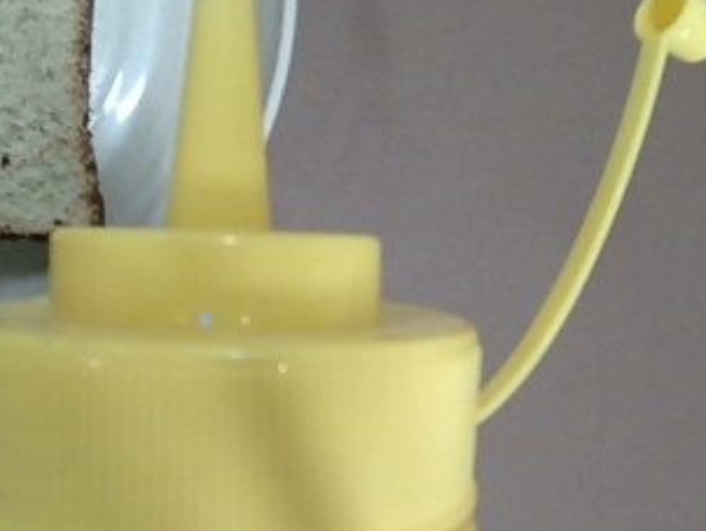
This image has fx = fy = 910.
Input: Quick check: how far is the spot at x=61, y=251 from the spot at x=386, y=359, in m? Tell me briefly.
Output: Around 0.035 metres.
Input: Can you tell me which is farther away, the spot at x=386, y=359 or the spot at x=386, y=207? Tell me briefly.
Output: It's the spot at x=386, y=207.
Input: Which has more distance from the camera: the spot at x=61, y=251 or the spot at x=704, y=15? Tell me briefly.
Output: The spot at x=704, y=15 lies farther out.
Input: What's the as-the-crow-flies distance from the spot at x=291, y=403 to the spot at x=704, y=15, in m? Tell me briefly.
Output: Around 0.190 metres.
